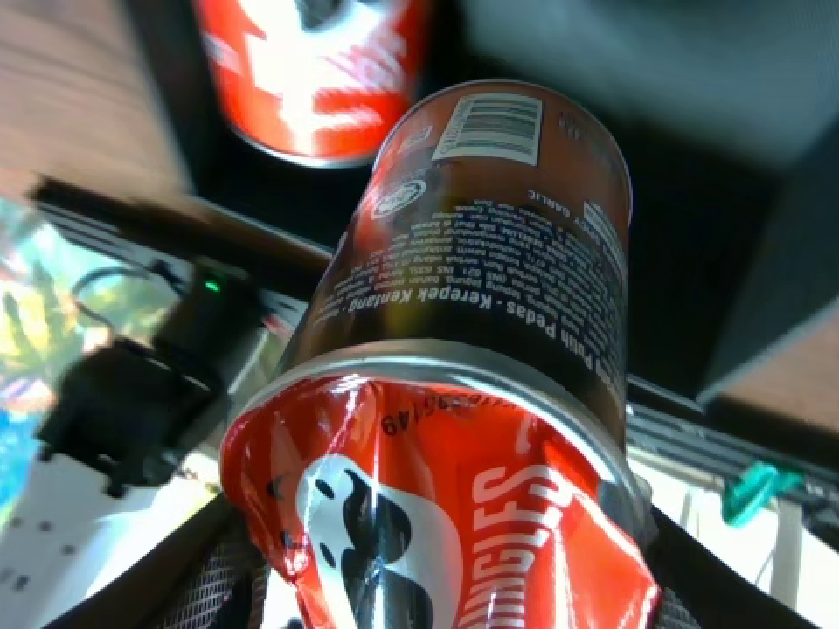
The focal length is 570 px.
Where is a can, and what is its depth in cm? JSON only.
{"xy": [315, 60], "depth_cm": 14.9}
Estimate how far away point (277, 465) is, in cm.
7.7
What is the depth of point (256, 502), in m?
0.08
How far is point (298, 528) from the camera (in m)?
0.08
